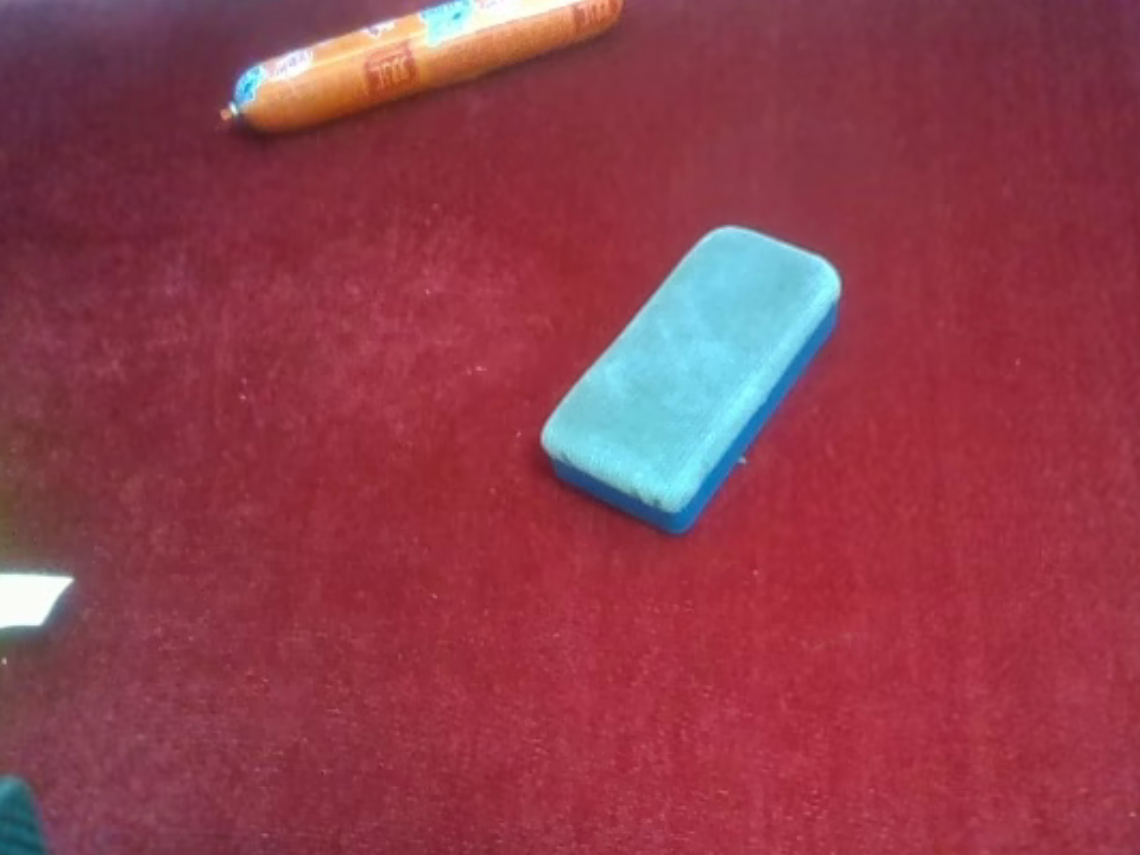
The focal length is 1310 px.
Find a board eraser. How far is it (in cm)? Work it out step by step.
Pixel: (652, 427)
Opposite edges: (630, 323), (766, 421)
Size in the image = sqrt((766 - 630)^2 + (421 - 323)^2) = 168 px
Physical size: about 5.7 cm
Depth = focal length * physical size / size in the image = 1310 * 5.7 / 168 = 44.4 cm
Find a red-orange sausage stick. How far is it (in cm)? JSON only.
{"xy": [461, 39], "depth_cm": 55.4}
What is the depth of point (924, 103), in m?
0.539
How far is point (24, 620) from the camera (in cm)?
39.5
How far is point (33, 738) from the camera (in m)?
0.407
